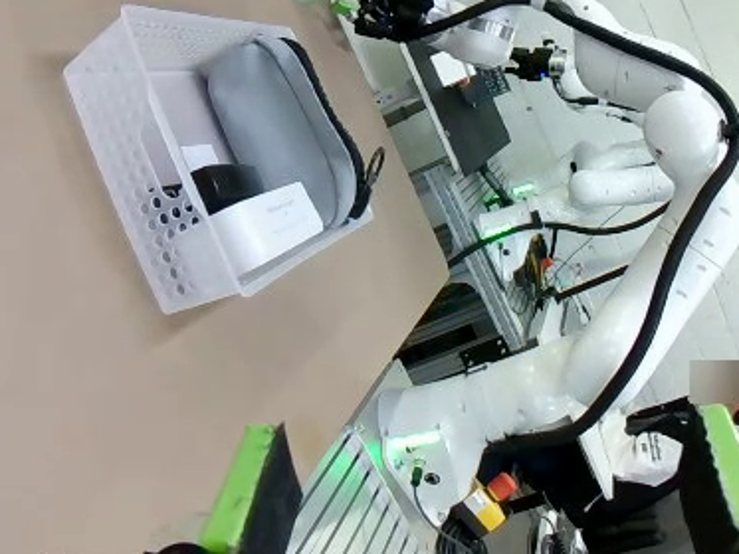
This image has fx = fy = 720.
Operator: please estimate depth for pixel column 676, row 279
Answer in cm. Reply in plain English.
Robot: The estimated depth of pixel column 676, row 279 from the camera is 82.0 centimetres.
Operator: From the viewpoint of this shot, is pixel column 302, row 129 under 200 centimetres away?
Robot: yes
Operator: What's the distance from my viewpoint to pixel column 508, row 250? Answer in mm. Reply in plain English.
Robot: From the lens, pixel column 508, row 250 is about 2468 millimetres away.
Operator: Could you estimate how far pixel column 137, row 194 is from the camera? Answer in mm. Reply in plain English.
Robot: The depth of pixel column 137, row 194 is 476 millimetres.
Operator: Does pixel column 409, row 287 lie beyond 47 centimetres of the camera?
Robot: yes
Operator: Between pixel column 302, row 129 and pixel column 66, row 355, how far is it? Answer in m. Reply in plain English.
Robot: The 3D distance between pixel column 66, row 355 and pixel column 302, row 129 comes to 0.322 metres.
